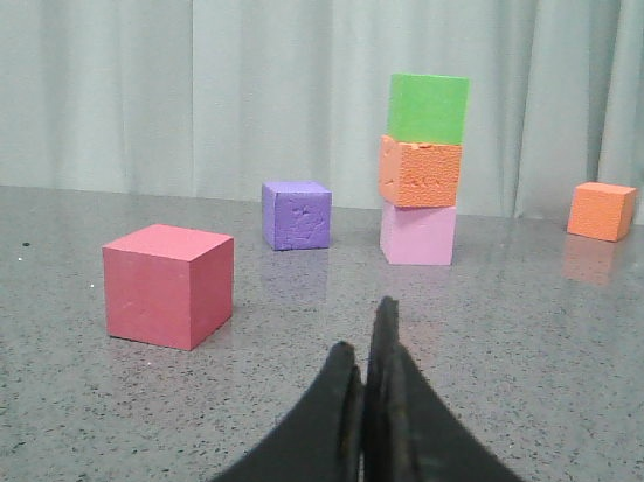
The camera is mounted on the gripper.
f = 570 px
In this photo, of the green cube seen at <429, 107> and the grey speckled stone tabletop seen at <561, 374>, the one closer to the camera is the grey speckled stone tabletop.
The red foam cube seen at <167, 286> has a width of 81 millimetres.
